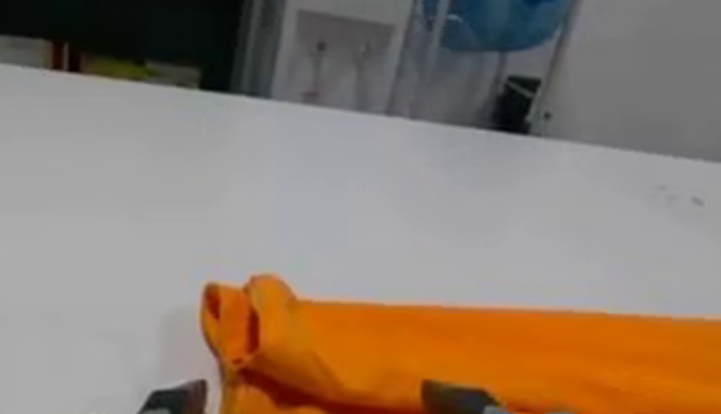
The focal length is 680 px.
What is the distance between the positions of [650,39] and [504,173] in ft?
6.11

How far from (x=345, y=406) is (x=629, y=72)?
2231 mm

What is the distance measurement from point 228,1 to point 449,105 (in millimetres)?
748

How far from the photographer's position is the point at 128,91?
568mm

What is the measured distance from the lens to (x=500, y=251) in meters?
0.43

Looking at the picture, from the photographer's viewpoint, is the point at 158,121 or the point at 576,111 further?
the point at 576,111

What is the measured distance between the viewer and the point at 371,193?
46.9 centimetres

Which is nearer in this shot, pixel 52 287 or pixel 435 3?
pixel 52 287

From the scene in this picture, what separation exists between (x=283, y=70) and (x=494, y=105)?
799 millimetres

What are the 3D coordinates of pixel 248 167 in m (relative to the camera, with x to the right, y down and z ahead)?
(-0.078, -0.027, 0.463)

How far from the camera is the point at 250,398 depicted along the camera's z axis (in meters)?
0.23

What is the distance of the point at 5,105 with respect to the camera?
0.47m

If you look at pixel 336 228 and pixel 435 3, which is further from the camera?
pixel 435 3

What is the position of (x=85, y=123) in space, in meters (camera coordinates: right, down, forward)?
(-0.199, -0.060, 0.469)

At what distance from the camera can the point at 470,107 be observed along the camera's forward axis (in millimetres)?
2153

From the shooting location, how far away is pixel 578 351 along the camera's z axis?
1.042 ft

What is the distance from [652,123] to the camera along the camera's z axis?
7.687 ft

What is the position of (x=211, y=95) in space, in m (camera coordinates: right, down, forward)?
(-0.137, -0.102, 0.611)

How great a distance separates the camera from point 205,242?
345 millimetres

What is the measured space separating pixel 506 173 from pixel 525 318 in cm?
27.7

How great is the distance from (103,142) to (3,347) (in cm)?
23.8

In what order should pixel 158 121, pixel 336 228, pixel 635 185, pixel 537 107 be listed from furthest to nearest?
pixel 537 107 > pixel 635 185 > pixel 158 121 > pixel 336 228

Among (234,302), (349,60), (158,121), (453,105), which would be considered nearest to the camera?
(234,302)
